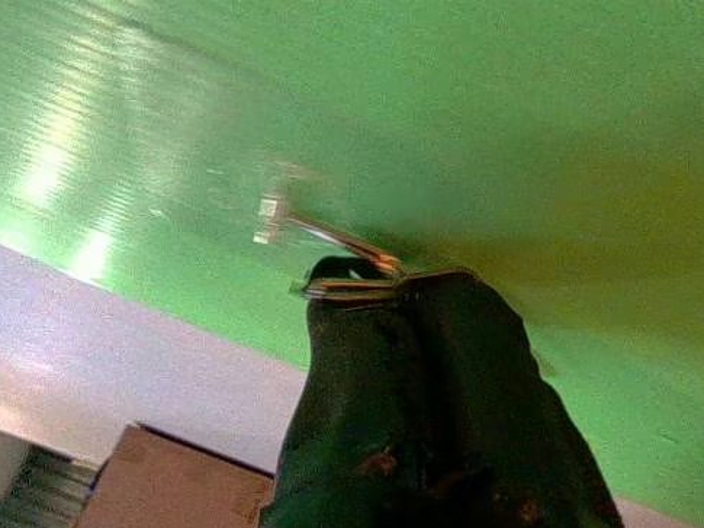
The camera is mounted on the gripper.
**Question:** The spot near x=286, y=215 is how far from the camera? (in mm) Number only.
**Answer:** 94

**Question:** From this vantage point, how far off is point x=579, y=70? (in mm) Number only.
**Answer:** 59

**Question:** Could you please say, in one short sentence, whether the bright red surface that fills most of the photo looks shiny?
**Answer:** It does look shiny in places, but that surface is green rather than red.

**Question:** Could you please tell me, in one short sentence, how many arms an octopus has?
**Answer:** An octopus has eight arms.

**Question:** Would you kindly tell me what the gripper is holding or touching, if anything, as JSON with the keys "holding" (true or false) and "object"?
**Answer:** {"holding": true, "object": "thin metal object, possibly a key"}

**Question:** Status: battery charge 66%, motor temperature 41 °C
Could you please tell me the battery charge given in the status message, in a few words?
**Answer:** The battery is at 66%.

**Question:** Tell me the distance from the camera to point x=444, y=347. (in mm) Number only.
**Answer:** 71

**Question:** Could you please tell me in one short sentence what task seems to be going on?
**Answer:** The gripper seems to be picking up or moving a thin metal object that looks like a key.

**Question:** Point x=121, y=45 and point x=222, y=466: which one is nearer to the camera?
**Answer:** point x=121, y=45

